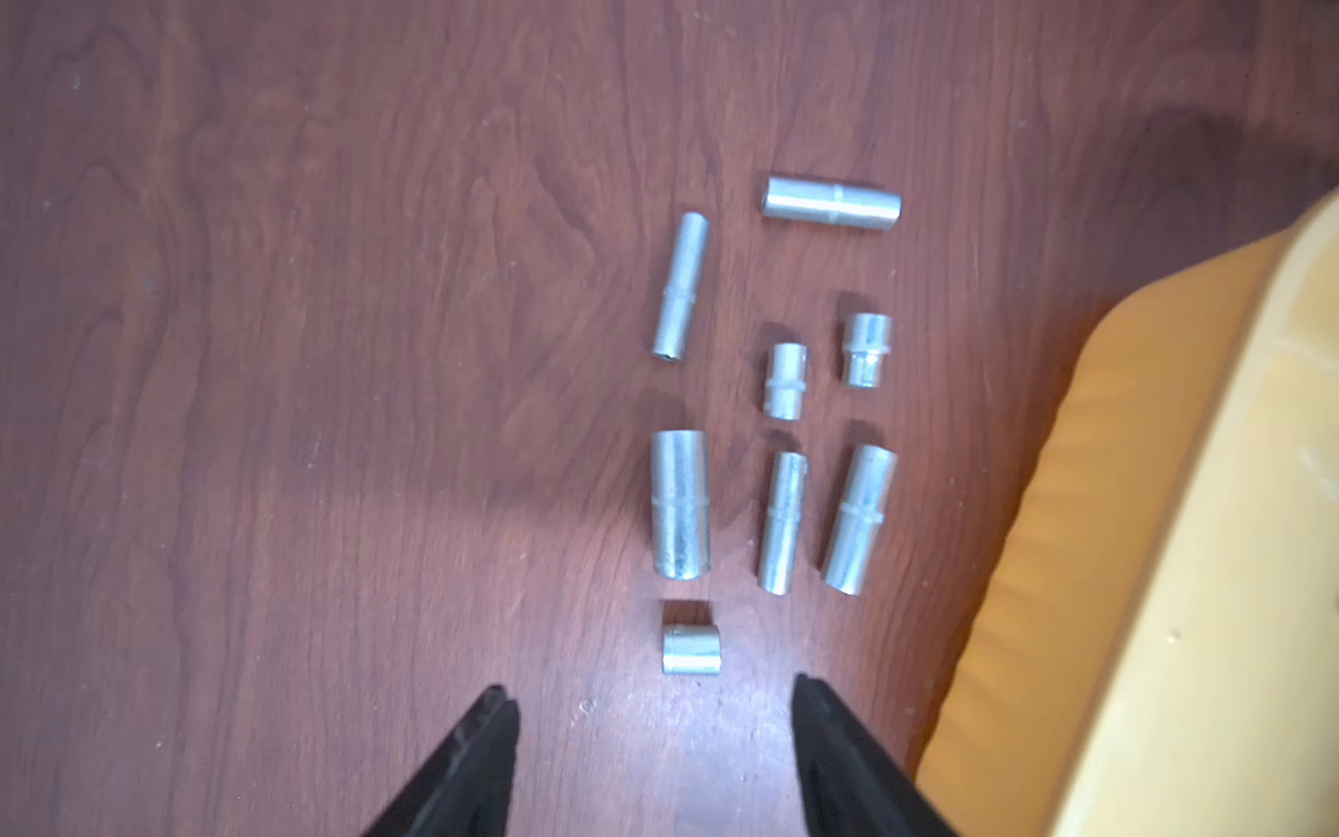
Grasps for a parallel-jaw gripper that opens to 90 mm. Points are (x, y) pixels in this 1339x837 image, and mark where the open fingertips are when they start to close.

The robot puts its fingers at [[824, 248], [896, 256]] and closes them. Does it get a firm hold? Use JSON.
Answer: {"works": false, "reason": "misses"}

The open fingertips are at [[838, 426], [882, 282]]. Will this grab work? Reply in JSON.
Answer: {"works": true}

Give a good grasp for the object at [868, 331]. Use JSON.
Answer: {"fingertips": [[857, 285], [866, 419]]}

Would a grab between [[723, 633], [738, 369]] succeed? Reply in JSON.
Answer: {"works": false, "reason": "slips"}

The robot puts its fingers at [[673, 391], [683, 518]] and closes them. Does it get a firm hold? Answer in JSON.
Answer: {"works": false, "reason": "finger_hits_object"}

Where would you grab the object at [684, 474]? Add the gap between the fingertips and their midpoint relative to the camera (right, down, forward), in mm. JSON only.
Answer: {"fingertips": [[622, 499], [735, 496]], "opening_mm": 41, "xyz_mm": [6, 24, 169]}

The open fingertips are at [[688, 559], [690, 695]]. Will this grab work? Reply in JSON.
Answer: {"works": false, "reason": "blocked"}

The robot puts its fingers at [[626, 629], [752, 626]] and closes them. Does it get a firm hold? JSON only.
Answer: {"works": true}

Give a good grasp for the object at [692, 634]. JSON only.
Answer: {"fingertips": [[689, 692], [690, 588]]}

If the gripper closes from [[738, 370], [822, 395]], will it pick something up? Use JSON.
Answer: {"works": true}

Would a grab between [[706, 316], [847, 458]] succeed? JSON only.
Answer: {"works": false, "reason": "blocked"}

